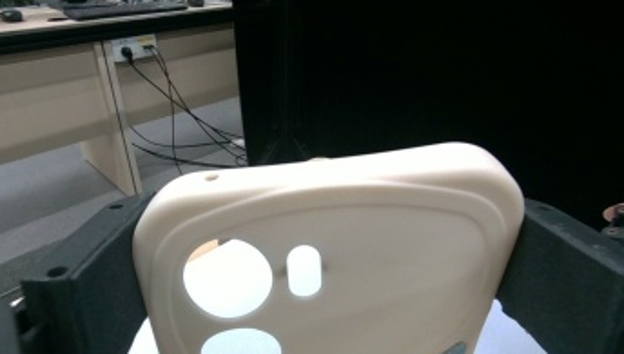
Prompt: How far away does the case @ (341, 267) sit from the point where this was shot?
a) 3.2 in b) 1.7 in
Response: a) 3.2 in

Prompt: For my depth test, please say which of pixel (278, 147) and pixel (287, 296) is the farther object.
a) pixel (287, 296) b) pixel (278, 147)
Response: b) pixel (278, 147)

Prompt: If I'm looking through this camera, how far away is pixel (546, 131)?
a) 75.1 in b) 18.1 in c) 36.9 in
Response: c) 36.9 in

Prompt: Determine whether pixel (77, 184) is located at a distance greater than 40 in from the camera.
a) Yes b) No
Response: a) Yes

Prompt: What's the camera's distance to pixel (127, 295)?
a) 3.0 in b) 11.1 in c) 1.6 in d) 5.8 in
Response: a) 3.0 in

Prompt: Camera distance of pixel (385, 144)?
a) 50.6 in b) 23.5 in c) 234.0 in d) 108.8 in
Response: a) 50.6 in

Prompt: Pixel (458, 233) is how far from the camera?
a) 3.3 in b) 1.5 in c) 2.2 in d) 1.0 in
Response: a) 3.3 in

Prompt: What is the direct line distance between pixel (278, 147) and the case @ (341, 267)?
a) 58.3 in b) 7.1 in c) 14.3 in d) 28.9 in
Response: a) 58.3 in

